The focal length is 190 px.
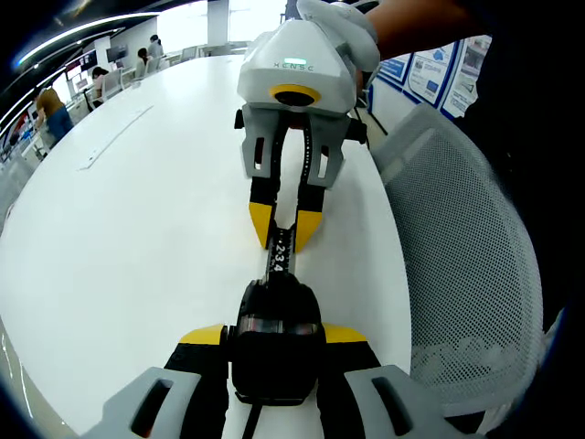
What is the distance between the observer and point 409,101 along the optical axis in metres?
1.249

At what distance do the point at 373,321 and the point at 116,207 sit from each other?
1.156ft

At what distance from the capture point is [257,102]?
124 mm

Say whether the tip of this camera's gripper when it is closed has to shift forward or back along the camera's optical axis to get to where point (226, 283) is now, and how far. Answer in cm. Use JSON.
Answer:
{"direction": "forward", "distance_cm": 5.6}

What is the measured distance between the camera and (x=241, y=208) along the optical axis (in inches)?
8.64

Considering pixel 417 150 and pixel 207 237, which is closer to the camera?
pixel 207 237

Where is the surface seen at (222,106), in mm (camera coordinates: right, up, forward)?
(-143, 299, 380)

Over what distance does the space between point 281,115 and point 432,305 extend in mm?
265

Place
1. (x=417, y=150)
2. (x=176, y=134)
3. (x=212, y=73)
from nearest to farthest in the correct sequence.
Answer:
(x=417, y=150) → (x=176, y=134) → (x=212, y=73)

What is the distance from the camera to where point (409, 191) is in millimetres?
254

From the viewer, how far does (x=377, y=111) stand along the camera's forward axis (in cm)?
190.3

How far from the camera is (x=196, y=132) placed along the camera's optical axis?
1.007 ft

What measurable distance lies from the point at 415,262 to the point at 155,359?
0.321m

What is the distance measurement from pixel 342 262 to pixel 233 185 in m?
0.162

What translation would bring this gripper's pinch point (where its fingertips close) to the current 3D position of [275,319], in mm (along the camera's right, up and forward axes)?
(-7, 17, -31)

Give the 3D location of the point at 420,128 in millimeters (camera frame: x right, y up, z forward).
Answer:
(235, 175, 233)

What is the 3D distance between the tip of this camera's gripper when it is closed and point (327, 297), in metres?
0.072

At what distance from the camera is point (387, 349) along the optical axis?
0.485ft

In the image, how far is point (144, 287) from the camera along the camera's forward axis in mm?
155

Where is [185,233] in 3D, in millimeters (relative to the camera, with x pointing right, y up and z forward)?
(-107, -2, 194)

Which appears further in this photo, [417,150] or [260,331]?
[417,150]

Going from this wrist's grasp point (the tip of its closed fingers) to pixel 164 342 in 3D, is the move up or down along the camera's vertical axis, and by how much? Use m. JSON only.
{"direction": "down", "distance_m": 0.042}

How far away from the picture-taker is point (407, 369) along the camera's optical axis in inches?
5.29

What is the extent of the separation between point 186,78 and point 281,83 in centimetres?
90.4

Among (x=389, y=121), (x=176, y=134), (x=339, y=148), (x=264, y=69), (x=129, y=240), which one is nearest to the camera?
(x=264, y=69)

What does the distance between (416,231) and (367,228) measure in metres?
0.084
